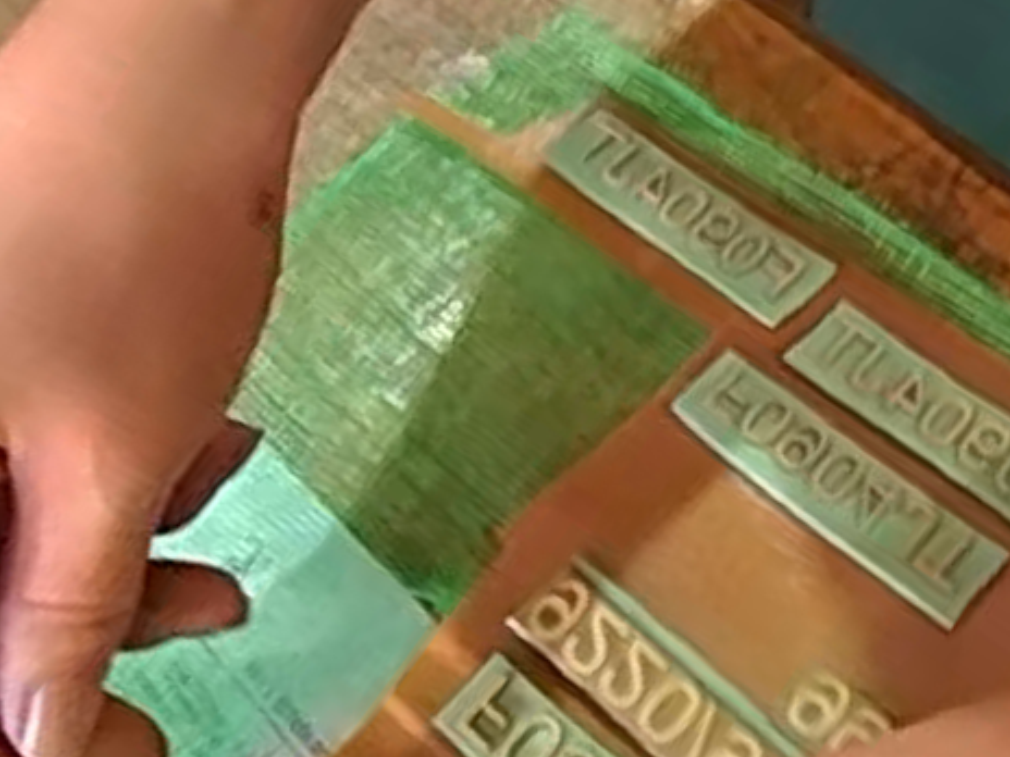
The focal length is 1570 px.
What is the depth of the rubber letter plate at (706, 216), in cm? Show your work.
Endpoints: (560, 130), (810, 301)
Actual size ≈ 7.0 cm
Size in the image = √((810 − 560)² + (301 − 130)²) = 303 px
Depth = focal length × actual size / size in the image = 1570 × 7.0 / 303 = 36.3 cm
